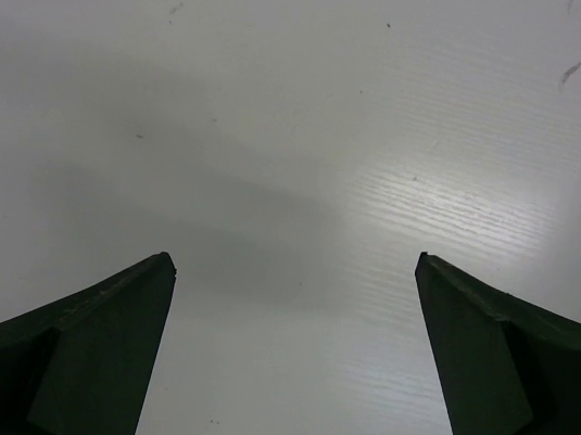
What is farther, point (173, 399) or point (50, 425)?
point (173, 399)

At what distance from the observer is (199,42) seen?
9.31 inches

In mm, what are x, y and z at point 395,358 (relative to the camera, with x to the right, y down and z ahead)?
(64, 86, 256)

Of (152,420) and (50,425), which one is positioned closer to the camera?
(50,425)

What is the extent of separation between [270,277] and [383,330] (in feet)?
0.25

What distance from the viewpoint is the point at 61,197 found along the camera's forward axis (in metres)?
0.25

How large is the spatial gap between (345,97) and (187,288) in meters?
0.14

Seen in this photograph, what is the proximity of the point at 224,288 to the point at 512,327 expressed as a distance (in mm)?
191

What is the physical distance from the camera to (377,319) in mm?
253

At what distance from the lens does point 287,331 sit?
0.26 meters

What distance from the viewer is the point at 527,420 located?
7.3 cm

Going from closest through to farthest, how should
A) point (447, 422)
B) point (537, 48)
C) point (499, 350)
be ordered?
point (499, 350) < point (537, 48) < point (447, 422)

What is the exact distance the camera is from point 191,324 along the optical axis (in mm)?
255

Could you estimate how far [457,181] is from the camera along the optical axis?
0.794ft

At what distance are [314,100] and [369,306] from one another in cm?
12.4

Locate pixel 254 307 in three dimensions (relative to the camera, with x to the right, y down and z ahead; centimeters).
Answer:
(-2.1, 5.3, 25.3)

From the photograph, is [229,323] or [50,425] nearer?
[50,425]

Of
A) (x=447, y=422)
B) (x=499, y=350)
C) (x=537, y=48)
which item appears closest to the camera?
(x=499, y=350)

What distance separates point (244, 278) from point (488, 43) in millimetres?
194

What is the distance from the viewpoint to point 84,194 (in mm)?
248

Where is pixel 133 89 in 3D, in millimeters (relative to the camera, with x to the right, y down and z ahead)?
(-88, -72, 240)

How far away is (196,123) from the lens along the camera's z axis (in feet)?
0.79

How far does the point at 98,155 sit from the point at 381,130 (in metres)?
0.16
